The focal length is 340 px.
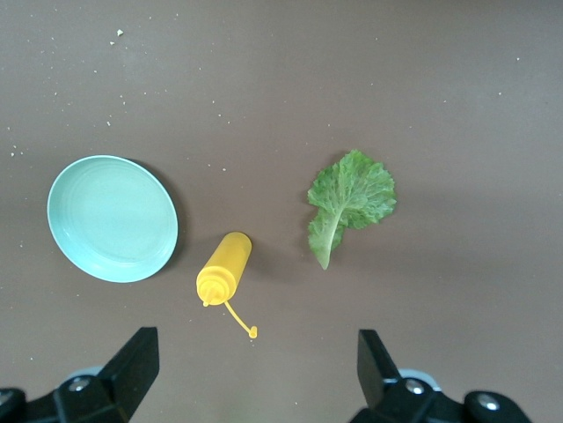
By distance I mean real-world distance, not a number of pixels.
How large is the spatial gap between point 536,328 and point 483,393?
579mm

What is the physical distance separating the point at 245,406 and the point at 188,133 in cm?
49.0

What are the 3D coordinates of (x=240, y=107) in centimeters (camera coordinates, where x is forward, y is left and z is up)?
(47.4, 6.0, 14.8)

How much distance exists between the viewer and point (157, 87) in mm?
472

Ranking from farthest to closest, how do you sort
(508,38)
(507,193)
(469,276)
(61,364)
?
(61,364)
(469,276)
(507,193)
(508,38)

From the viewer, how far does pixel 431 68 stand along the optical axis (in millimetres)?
448

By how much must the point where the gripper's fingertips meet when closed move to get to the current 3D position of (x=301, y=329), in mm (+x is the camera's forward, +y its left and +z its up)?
(403, -40, -133)

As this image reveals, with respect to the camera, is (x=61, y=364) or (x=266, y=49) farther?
(x=61, y=364)

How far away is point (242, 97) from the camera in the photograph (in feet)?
1.543

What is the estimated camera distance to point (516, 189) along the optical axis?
486 millimetres

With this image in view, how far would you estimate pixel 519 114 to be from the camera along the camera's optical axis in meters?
0.458

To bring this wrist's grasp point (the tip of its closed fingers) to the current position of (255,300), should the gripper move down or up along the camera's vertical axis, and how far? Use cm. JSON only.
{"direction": "down", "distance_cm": 8.4}

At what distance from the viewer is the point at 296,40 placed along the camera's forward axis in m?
0.447

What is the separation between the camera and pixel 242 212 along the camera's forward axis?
51.6 cm

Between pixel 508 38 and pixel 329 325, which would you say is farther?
pixel 329 325

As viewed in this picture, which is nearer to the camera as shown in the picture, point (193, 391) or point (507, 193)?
point (507, 193)

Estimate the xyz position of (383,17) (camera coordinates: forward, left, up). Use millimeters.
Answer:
(435, -129, 252)

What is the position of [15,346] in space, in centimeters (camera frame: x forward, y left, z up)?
(60.6, 48.2, -24.0)

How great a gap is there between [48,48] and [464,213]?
63.3cm

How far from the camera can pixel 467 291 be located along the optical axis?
0.532 meters

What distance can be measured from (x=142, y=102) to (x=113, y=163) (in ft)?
0.320

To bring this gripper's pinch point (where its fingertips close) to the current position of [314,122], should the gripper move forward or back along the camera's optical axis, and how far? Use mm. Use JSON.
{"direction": "forward", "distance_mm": 312}

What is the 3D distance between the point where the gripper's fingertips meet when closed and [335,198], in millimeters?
343

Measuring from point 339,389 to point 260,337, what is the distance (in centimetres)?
17.2

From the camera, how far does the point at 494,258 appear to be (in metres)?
0.515

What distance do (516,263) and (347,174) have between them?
0.978 ft

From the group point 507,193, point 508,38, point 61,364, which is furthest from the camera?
point 61,364
